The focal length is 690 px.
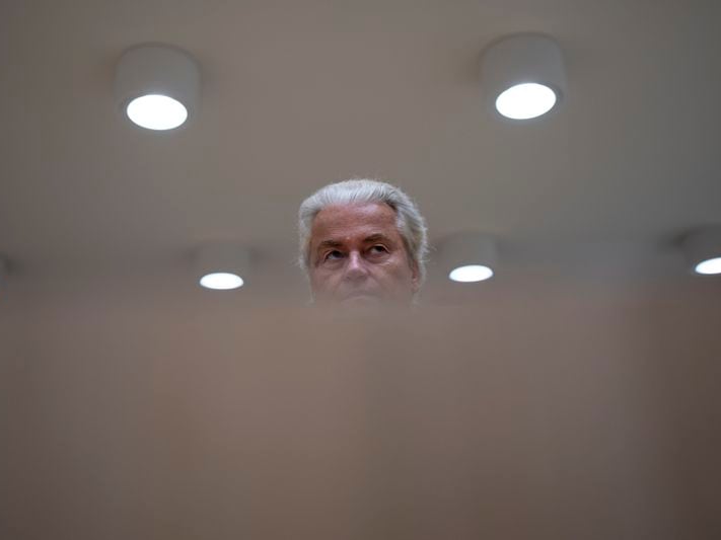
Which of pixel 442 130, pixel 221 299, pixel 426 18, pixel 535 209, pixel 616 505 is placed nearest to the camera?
pixel 616 505

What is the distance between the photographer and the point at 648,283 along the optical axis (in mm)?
387

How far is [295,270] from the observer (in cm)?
351

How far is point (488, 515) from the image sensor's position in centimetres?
34

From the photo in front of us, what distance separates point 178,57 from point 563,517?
1916 millimetres

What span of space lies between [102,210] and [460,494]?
291cm

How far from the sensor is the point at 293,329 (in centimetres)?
37

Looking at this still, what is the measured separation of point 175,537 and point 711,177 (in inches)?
121

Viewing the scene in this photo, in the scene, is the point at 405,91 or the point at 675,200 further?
the point at 675,200

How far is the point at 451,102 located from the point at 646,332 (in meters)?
2.07

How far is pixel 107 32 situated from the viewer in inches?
76.4

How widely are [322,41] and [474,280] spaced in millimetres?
1634

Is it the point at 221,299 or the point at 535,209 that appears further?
the point at 535,209

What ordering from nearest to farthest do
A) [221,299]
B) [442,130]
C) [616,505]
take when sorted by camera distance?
[616,505]
[221,299]
[442,130]

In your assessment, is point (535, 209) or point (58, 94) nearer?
point (58, 94)

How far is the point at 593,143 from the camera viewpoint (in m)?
2.64

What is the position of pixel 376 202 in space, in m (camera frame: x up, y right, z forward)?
(0.15, 0.04, 1.51)

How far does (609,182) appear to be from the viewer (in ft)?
9.56

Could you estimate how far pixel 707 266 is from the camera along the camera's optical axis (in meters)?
3.23

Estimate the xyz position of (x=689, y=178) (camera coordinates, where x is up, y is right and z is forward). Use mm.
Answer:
(386, 1388, 2940)

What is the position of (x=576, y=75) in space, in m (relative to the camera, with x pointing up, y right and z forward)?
(0.63, 0.69, 2.23)

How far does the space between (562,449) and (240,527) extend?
17cm

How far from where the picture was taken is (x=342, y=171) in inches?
108
